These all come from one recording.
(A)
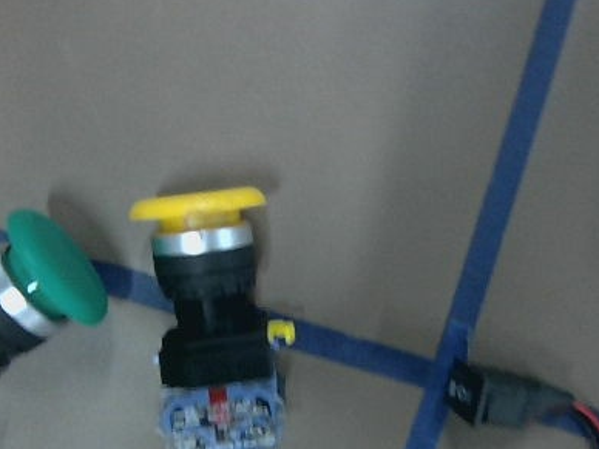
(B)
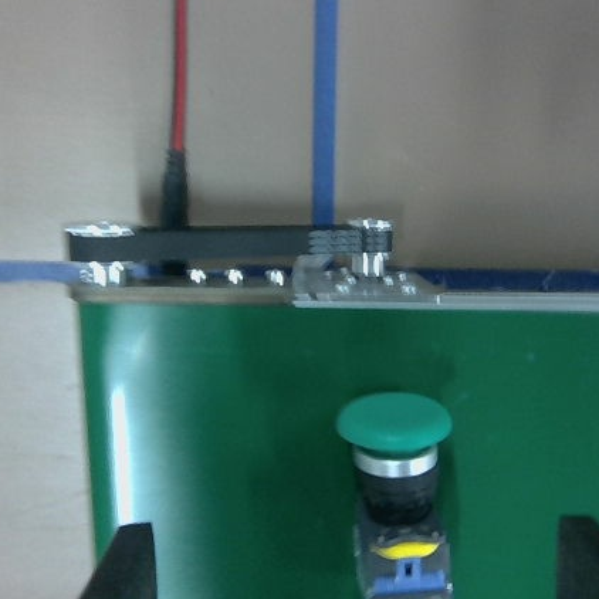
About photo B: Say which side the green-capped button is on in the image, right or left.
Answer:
Right
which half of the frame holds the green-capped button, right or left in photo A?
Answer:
Left
